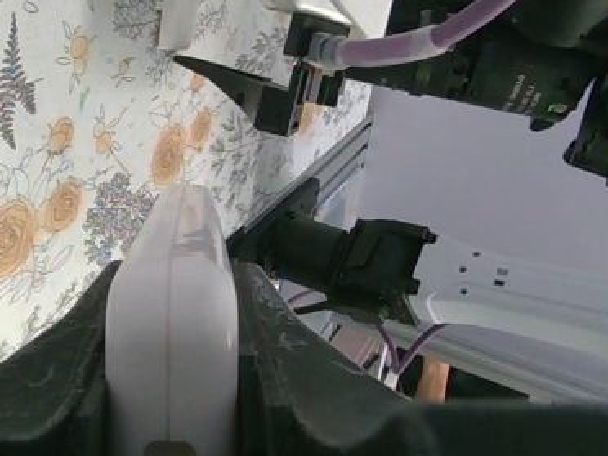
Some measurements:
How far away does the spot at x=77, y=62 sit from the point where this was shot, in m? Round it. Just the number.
0.33
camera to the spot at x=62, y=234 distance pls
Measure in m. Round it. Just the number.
0.36
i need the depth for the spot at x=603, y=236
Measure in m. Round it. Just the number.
0.89
